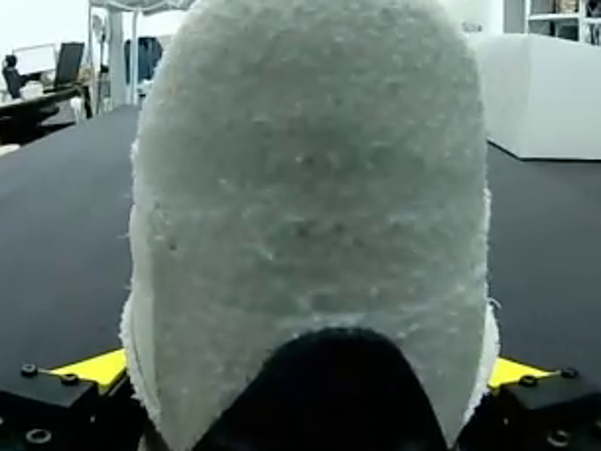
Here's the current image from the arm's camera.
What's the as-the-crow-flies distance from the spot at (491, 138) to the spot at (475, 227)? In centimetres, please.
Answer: ~47.6 cm
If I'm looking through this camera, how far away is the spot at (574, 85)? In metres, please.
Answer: ~0.376 m
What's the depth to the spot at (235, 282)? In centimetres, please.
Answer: ~6.1 cm
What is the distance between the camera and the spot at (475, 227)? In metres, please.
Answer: ~0.067 m
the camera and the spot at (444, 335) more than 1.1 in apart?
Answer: yep
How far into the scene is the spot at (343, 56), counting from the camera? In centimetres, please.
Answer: ~5.7 cm
